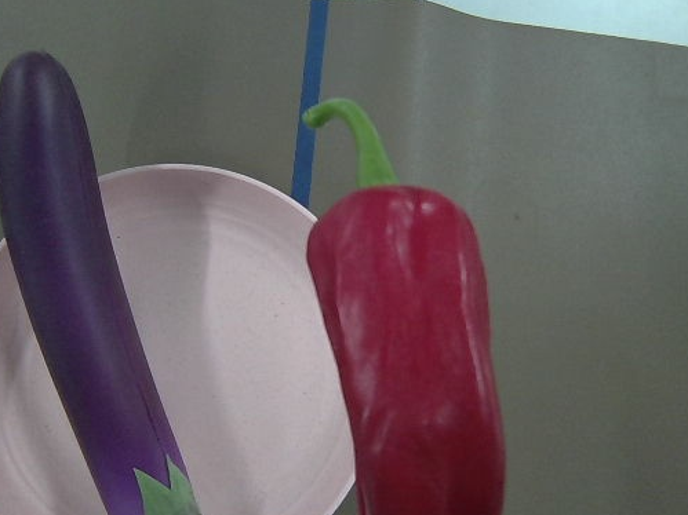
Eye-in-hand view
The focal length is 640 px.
(1) What's the z-distance of the spot at pixel (98, 500) from the camera? Measure in inches. Round it.
Solution: 12 in
(2) Find the distance between the short red chili pepper at (412, 386) and the camera. Measure in inches. Round it.
Solution: 4 in
(3) In this picture, how far from the camera is the spot at pixel (331, 306)? Measure in inches. Round it.
Solution: 5 in
(4) distance from camera to the spot at pixel (218, 237)? Measure in inches. Round it.
Solution: 13 in
(5) Find which of the spot at pixel (588, 14) and the spot at pixel (51, 384) lies farther from the camera.
Solution: the spot at pixel (588, 14)
(6) Need depth of the spot at pixel (222, 196) from the camera. Measure in inches. Round it.
Solution: 13 in
